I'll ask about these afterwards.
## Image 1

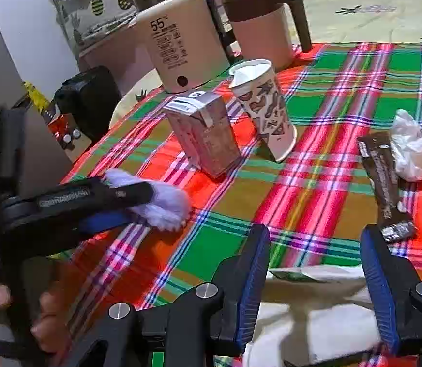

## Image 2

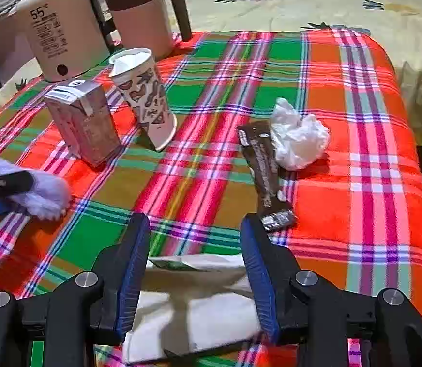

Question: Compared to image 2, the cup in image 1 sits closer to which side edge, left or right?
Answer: Right.

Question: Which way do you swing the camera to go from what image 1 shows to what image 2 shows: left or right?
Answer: Right.

